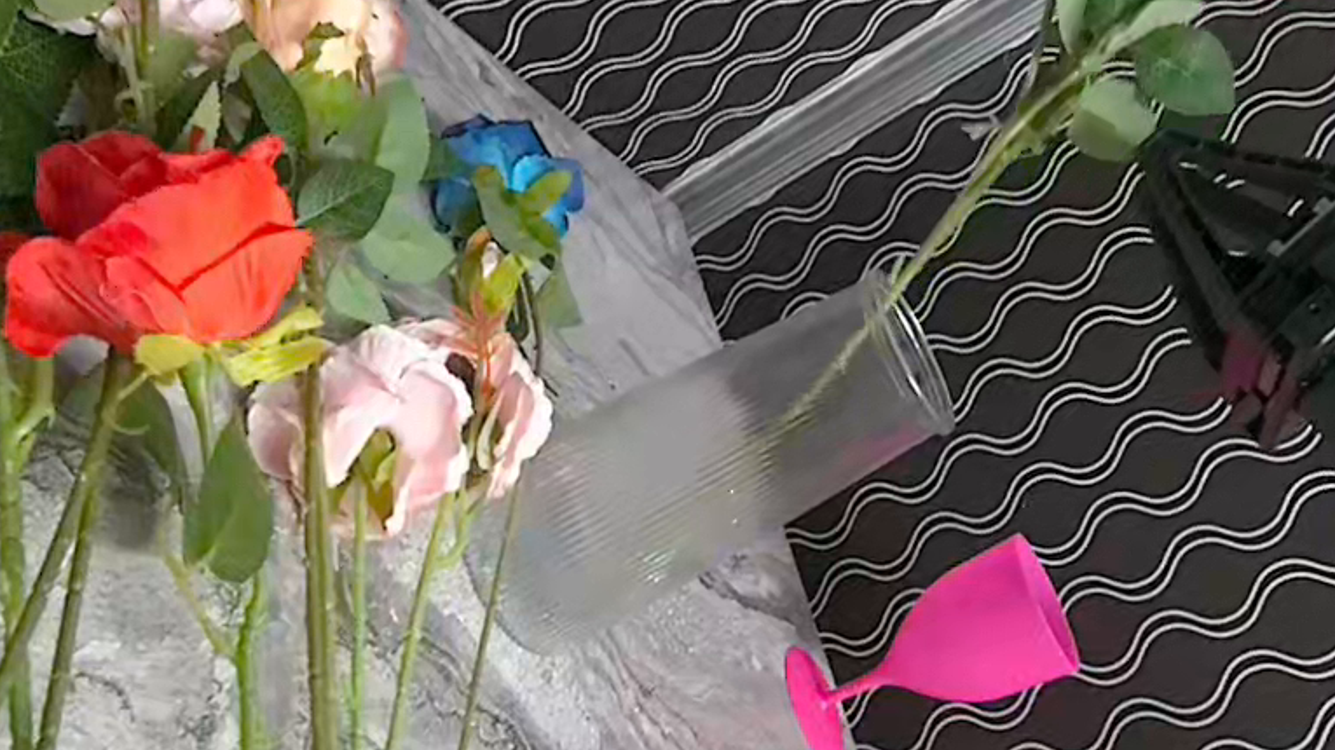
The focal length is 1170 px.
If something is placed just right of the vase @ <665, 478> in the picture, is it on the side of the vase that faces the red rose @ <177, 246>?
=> no
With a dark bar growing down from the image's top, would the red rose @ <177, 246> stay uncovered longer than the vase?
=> no
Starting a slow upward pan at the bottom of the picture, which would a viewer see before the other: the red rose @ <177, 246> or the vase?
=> the vase
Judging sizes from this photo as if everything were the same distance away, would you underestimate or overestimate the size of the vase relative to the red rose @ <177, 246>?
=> underestimate
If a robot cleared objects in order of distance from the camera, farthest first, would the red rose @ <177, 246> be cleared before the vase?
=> no
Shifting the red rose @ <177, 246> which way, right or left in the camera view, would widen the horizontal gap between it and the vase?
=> left
